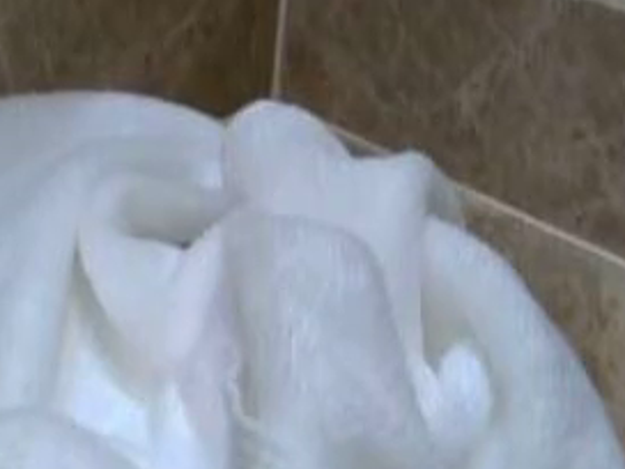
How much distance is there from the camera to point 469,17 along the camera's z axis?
482 millimetres

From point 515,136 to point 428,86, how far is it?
6.4 centimetres

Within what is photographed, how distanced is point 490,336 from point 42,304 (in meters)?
0.14

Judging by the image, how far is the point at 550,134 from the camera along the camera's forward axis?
46.8 cm

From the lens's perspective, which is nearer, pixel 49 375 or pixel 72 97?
pixel 49 375

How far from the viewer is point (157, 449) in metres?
0.19

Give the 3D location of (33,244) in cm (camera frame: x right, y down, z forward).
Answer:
(-9.2, 0.3, 24.7)

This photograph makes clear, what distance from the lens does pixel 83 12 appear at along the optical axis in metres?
0.40

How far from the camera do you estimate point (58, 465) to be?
0.559ft

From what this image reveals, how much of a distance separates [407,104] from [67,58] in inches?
8.93

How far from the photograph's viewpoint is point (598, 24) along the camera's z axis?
0.44 m

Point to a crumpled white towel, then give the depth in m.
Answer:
[88, 371], 0.215 m

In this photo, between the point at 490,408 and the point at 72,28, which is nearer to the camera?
the point at 490,408

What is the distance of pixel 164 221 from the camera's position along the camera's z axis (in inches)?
10.23

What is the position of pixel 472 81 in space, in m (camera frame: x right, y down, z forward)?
(0.103, -0.073, 0.488)

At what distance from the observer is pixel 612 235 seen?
458 millimetres

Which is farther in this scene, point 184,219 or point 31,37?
point 31,37
